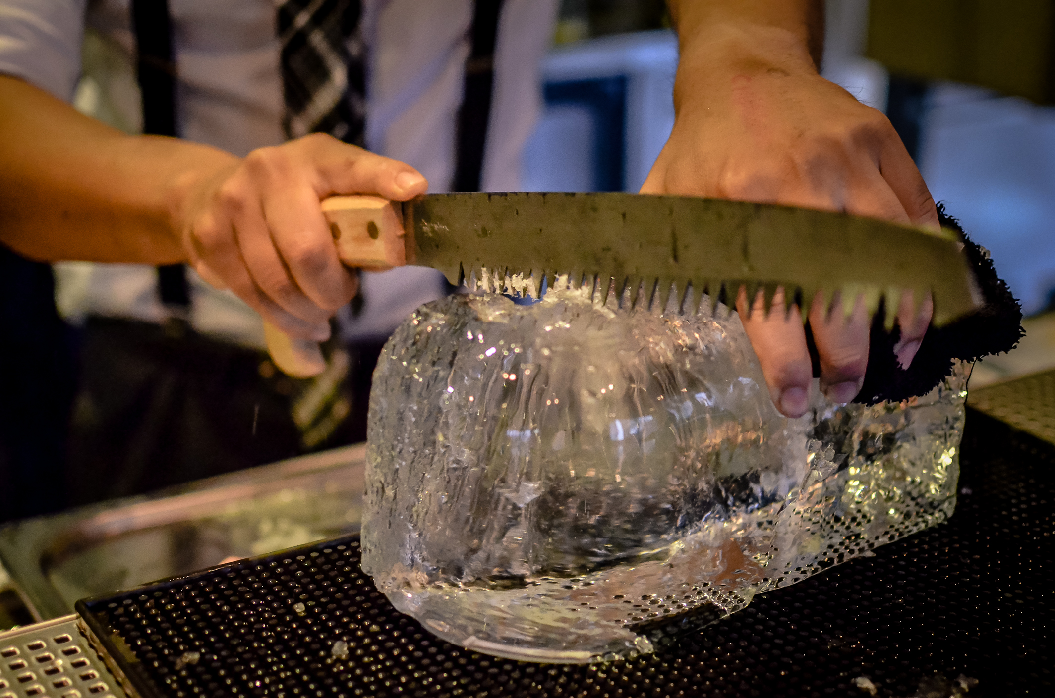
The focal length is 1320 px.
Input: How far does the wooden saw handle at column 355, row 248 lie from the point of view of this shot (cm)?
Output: Estimated at 64.3 cm.
